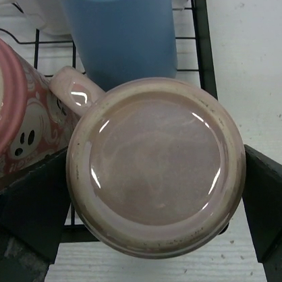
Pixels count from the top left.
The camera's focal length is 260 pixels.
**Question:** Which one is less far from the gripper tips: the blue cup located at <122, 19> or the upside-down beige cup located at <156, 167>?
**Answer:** upside-down beige cup

